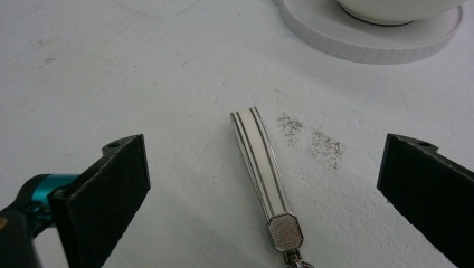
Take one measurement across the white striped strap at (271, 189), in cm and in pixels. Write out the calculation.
True span ≈ 1.4 cm
Endpoints: (257, 195), (280, 187)
Apparent span = √((280 − 257)² + (195 − 187)²) = 24 px
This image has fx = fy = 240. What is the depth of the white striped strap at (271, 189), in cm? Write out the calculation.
Depth = focal length × true span ÷ apparent span = 240 × 1.4 ÷ 24 = 14.0 cm
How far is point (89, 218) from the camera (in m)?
0.06
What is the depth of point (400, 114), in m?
0.17
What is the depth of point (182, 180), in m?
0.15
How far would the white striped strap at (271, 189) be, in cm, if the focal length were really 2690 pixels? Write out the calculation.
Depth = focal length × true span ÷ apparent span = 2690 × 1.4 ÷ 24 = 156.9 cm
